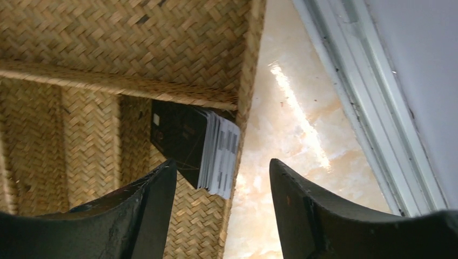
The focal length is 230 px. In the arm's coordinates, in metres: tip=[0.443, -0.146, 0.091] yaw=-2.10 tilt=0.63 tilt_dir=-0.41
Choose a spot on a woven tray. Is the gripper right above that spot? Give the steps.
Woven tray: pixel (107, 43)
Spot straight below the gripper: (223, 160)
Offset right in the picture ≈ -0.105 m
Offset up in the picture ≈ 0.080 m
Picture right, in the arm's axes = (cos(yaw), sin(yaw)) = (cos(-2.10), sin(-2.10)) = (-0.505, -0.863)
Picture up, in the arm's axes = (-sin(yaw), cos(yaw)) = (0.863, -0.505)
Move = offset right · picture right + offset up · picture up = -0.105 · (-0.505, -0.863) + 0.080 · (0.863, -0.505) = (0.122, 0.050) m
Target = tip + move = (0.443, -0.146) + (0.122, 0.050) = (0.565, -0.096) m
Distance to move = √(0.122² + 0.050²) = 0.132 m
Lined up (within 0.02 m)? 0.132 ≥ 0.02, so no
